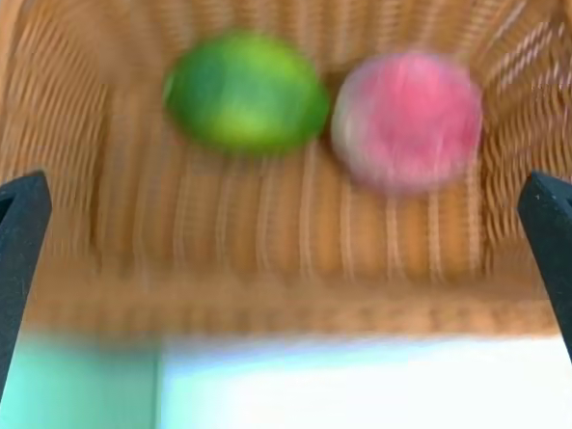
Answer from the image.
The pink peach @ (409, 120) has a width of 0.073 m.
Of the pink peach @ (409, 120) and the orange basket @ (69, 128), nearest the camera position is the pink peach.
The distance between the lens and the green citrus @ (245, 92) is 0.311 m.
